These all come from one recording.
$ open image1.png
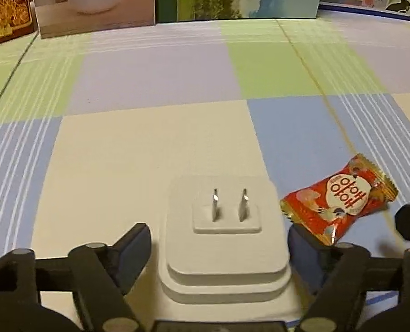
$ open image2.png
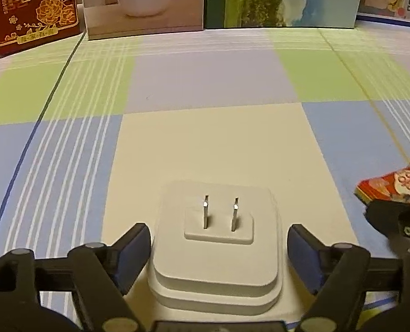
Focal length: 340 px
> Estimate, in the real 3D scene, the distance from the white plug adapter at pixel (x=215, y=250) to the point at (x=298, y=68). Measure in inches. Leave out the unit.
9
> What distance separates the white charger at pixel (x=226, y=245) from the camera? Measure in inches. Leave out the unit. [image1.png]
6
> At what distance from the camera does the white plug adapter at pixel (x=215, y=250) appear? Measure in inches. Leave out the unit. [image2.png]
6
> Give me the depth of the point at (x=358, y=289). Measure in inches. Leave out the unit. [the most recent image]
3
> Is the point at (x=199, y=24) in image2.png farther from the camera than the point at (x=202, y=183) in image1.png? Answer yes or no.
Yes.
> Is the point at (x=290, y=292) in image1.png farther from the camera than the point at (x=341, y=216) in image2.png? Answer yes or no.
No.
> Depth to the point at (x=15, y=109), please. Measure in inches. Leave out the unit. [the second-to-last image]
10
